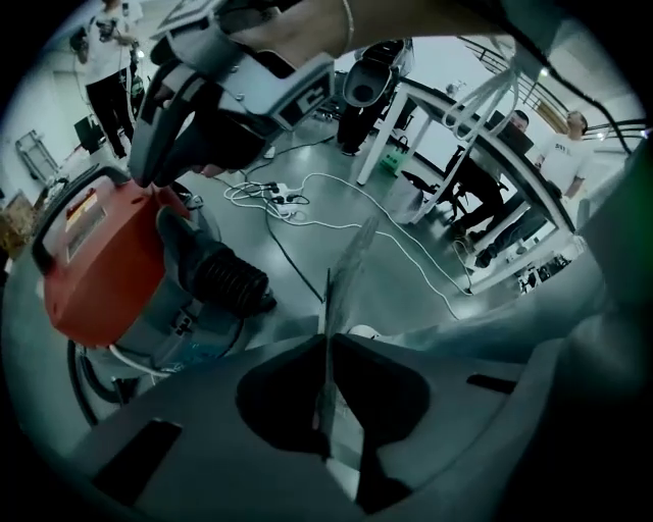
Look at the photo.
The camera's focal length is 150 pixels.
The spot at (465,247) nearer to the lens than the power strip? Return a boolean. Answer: False
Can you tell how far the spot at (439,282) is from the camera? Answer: 76.6 cm
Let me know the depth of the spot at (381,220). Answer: 89.0 cm
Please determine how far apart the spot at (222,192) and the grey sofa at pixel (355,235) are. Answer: Not in the image
